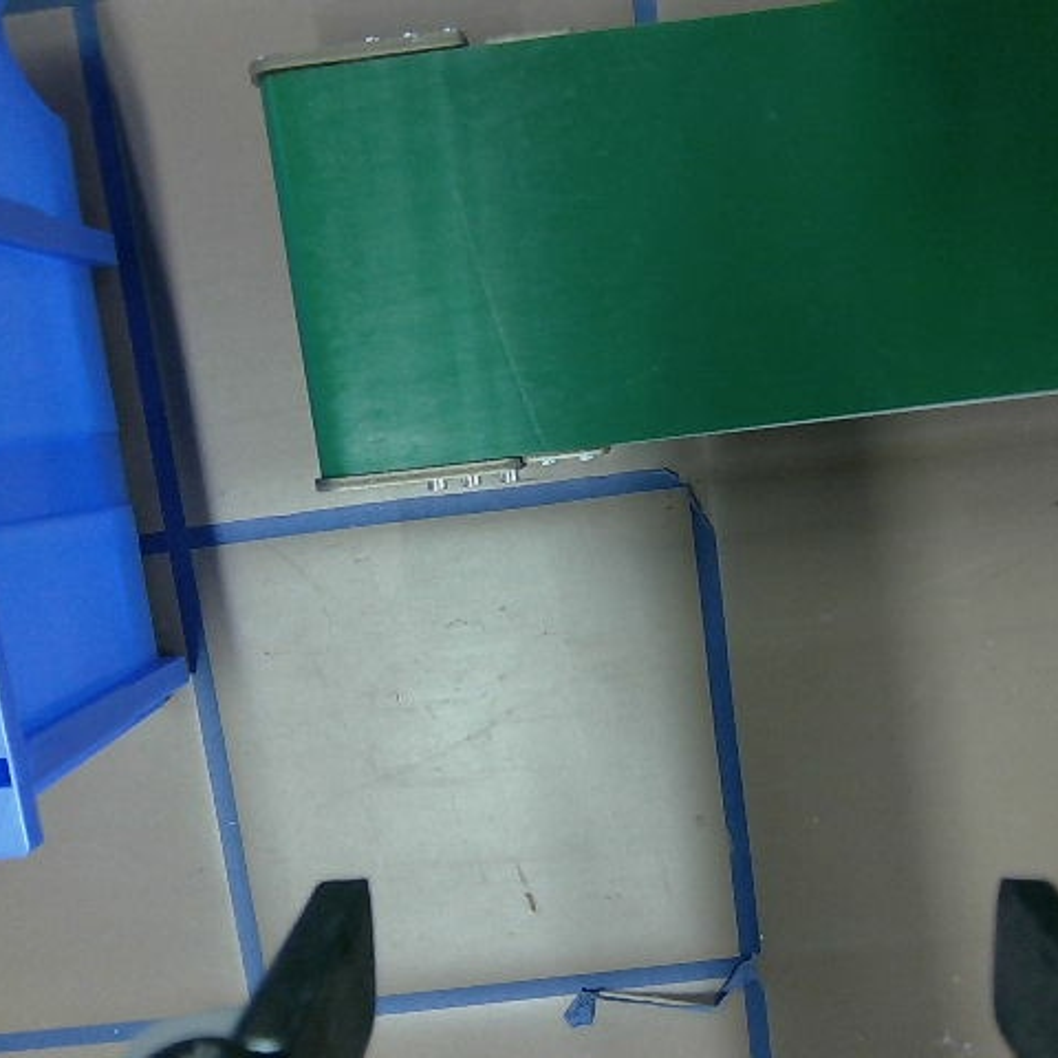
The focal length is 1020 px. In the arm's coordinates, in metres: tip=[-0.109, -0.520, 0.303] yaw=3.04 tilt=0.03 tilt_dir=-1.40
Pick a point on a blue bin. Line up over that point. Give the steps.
Blue bin: at (27, 671)
Going straight down, the gripper lands at: (652, 600)
Offset right in the picture ≈ -0.227 m
Offset up in the picture ≈ -0.005 m
Picture right, in the arm's axes = (cos(yaw), sin(yaw)) = (cos(3.04), sin(3.04)) = (-0.995, 0.101)
Picture up, in the arm's axes = (-sin(yaw), cos(yaw)) = (-0.101, -0.995)
Move = offset right × picture right + offset up × picture up = -0.227 × (-0.995, 0.101) + (-0.005) × (-0.101, -0.995) = (0.226, -0.018) m
Goal = tip + move = (-0.109, -0.520) + (0.226, -0.018) = (0.117, -0.538) m
Distance to move = √(0.226² + (-0.018)²) = 0.227 m
Lined up already (within 0.02 m)? 0.227 ≥ 0.02, so no
